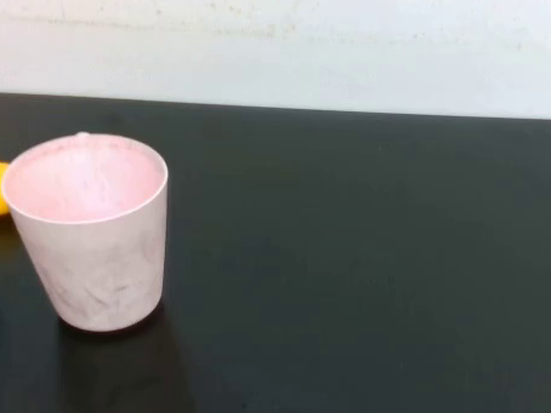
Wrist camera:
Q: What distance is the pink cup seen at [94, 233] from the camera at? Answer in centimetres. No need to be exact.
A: 37 cm, roughly.
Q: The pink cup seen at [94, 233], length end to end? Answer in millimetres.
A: I'd put the pink cup seen at [94, 233] at 112 mm.
